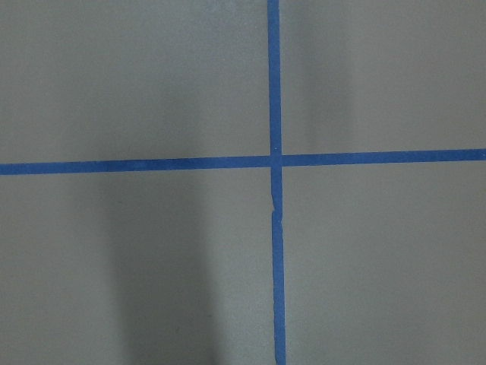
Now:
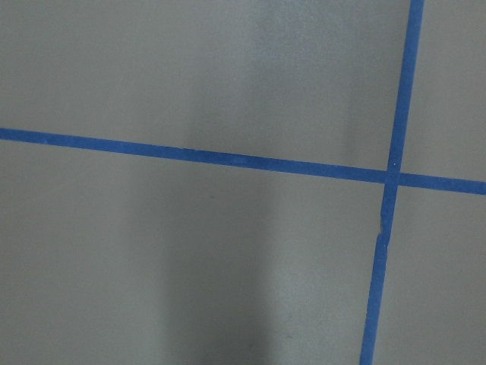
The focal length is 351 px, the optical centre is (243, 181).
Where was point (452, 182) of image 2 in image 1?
[326, 157]
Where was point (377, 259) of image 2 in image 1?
[275, 234]
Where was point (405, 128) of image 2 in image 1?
[280, 116]
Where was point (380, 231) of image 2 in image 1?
[273, 209]
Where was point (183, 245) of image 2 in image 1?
[101, 249]
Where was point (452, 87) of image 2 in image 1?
[314, 75]
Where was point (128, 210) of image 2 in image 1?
[45, 225]
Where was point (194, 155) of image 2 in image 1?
[98, 165]
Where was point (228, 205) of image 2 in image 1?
[137, 206]
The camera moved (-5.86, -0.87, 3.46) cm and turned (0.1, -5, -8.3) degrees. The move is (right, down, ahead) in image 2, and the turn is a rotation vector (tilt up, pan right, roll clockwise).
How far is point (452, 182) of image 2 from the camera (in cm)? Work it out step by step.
Same point in image 1: (326, 157)
Lens distortion: small
Without the rotation = (326, 157) rotated by (-0.1, 5, 8.3) degrees = (362, 172)
Shift in x = 362 - 452 = -90 px
Pixels from centre = 362 - 243 = 119 px
Depth = (focal length × move right - pixels from centre × move ahead) / shift = (351 × (-5.86) - 119 × 3.46) / (-90) = (-2056.86 - 411.74) / (-90) = -2468.6 / (-90) = 27.4 cm
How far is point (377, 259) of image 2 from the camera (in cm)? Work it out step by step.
Same point in image 1: (275, 234)
Lens distortion: small
Without the rotation = (275, 234) rotated by (-0.1, 5, 8.3) degrees = (298, 242)
Shift in x = 298 - 377 = -79 px
Pixels from centre = 298 - 243 = 55 px
Depth = (focal length × move right - pixels from centre × move ahead) / shift = (351 × (-5.86) - 55 × 3.46) / (-79) = (-2056.86 - 190.3) / (-79) = -2247.16 / (-79) = 28.4 cm
